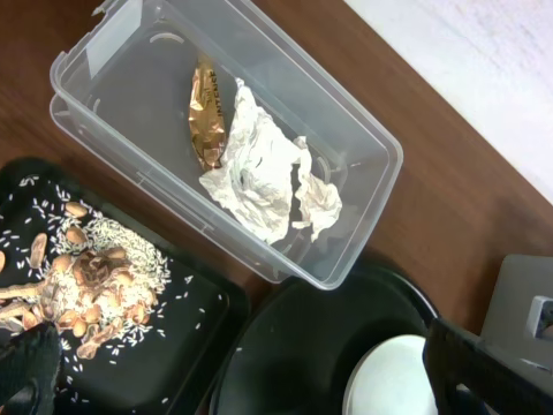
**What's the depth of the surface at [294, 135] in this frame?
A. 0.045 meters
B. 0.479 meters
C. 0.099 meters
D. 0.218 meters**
B.

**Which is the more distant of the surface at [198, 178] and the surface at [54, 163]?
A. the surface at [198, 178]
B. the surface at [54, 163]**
A.

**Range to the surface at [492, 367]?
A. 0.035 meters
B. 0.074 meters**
B.

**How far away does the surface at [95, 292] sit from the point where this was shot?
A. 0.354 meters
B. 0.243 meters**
A.

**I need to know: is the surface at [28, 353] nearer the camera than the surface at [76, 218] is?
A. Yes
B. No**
A.

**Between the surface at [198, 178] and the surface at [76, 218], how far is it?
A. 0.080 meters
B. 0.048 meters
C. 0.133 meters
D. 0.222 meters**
C.

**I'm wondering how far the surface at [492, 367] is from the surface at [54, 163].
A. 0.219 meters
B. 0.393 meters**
B.

